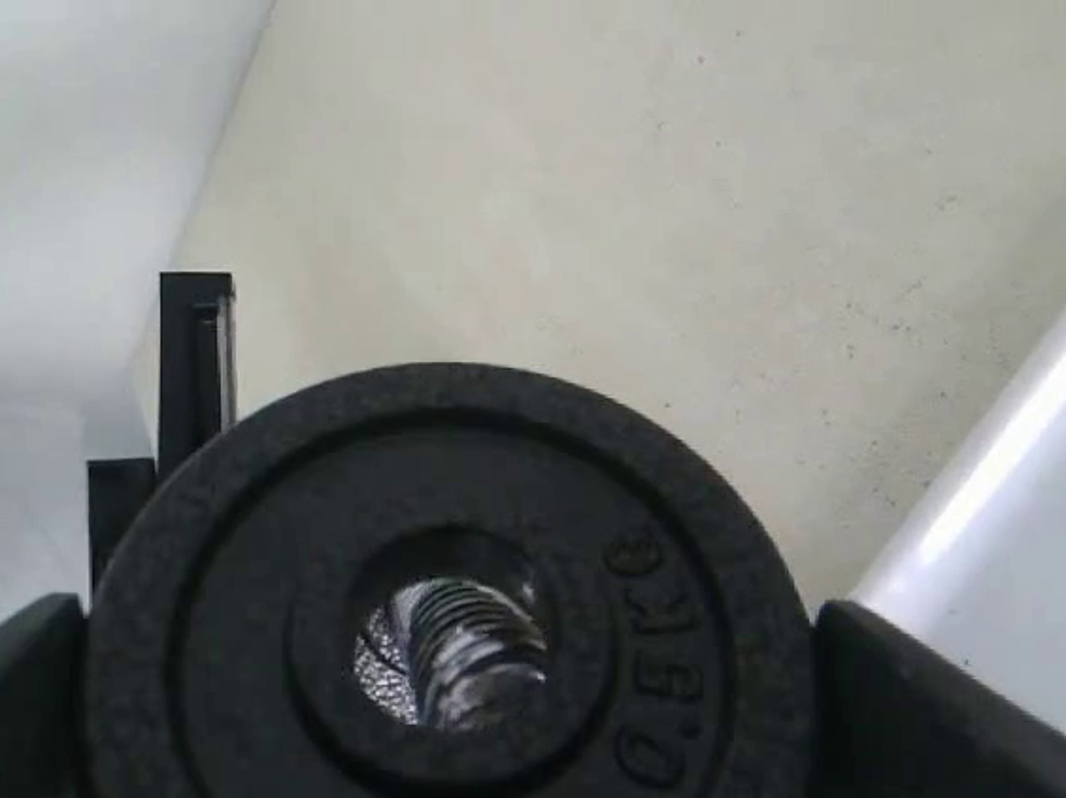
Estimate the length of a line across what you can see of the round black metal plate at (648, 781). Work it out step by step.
Real size: about 6.9 cm
Opposite edges: (91, 635), (808, 635)
Size in pixels = 808 - 91 = 717 px
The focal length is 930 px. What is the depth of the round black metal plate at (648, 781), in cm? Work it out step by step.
Depth = focal length * real size / size in pixels = 930 * 6.9 / 717 = 8.9 cm
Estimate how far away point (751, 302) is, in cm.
33.0
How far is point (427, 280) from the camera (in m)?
0.50
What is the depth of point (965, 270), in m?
0.27
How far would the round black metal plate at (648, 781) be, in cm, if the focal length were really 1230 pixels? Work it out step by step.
Depth = focal length * real size / size in pixels = 1230 * 6.9 / 717 = 11.8 cm
